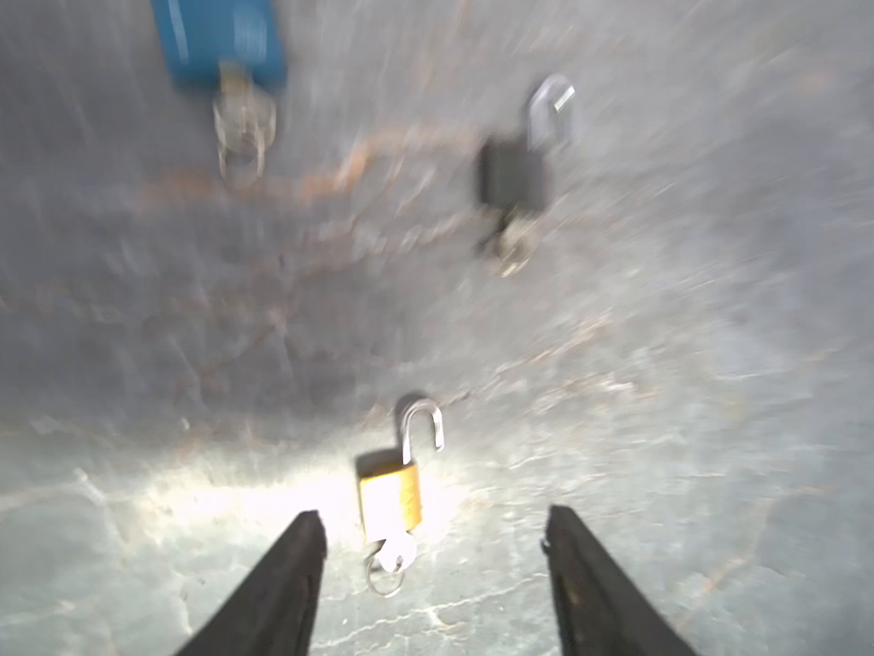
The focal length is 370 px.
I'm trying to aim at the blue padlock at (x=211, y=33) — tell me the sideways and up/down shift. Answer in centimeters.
left 6.9 and up 11.3

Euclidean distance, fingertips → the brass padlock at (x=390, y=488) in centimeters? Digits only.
6.9

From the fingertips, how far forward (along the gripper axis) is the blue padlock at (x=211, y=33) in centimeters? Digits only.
8.7

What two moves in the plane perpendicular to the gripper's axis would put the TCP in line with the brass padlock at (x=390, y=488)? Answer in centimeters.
left 1.5 and down 4.3

